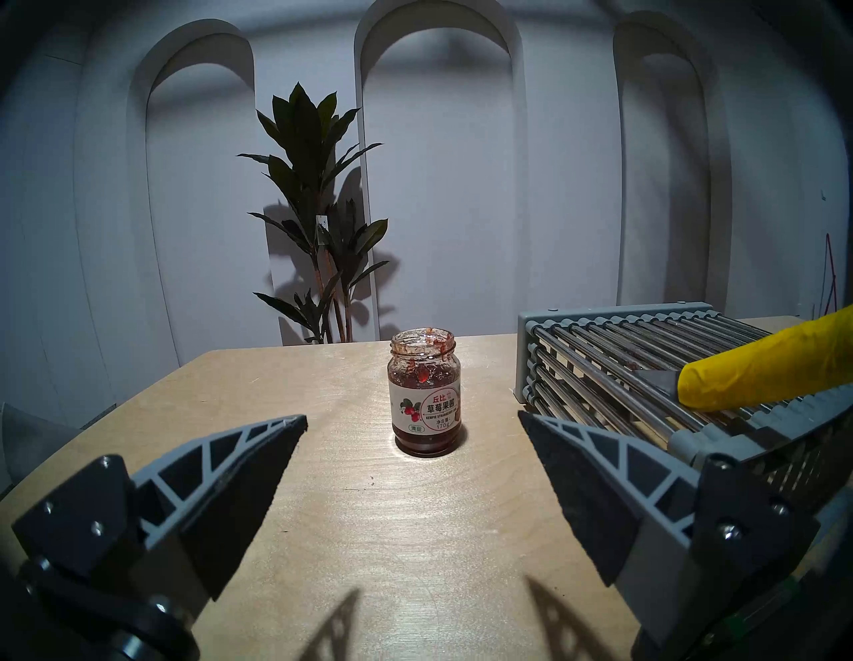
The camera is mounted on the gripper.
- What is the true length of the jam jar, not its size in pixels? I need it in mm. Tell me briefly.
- Around 100 millimetres, longest side.
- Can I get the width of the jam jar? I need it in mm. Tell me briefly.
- 54 millimetres, roughly.
